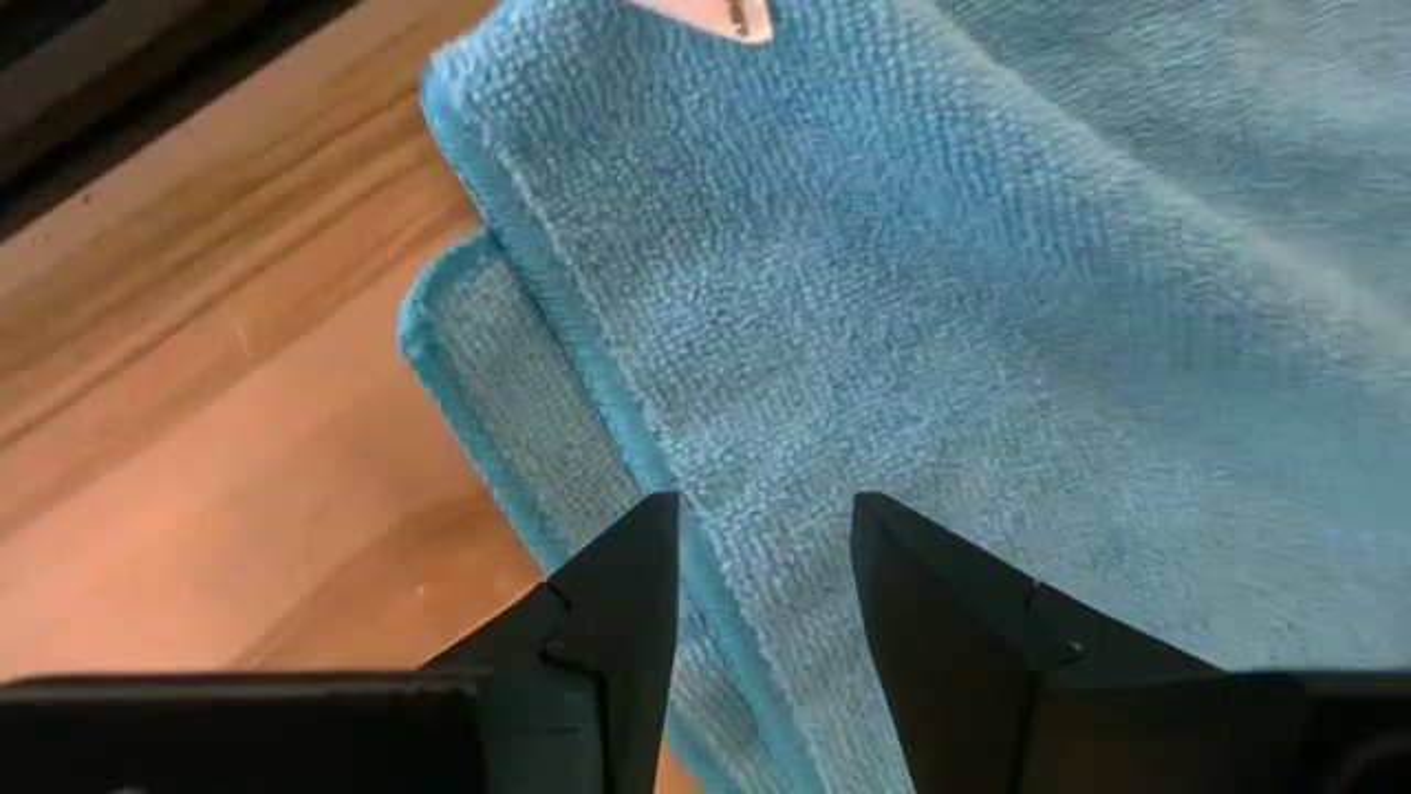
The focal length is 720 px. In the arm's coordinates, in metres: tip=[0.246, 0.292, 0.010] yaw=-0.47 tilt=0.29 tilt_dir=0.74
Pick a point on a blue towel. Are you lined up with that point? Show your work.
Blue towel: at (957, 254)
Spot straight below the gripper: (762, 509)
Gap right in the picture ≈ 0.035 m
Gap up in the picture ≈ 0.044 m
Picture right, in the arm's axes = (cos(yaw), sin(yaw)) = (cos(-0.47), sin(-0.47)) = (0.892, -0.453)
Picture up, in the arm's axes = (-sin(yaw), cos(yaw)) = (0.453, 0.892)
Move = gap right * picture right + gap up * picture up = 0.035 * (0.892, -0.453) + 0.044 * (0.453, 0.892) = (0.051, 0.023) m
Target = tip + move = (0.246, 0.292) + (0.051, 0.023) = (0.297, 0.315) m
Distance to move = sqrt(0.051^2 + 0.023^2) = 0.056 m
Lined up (within 0.02 m)? 0.056 >= 0.02, so no
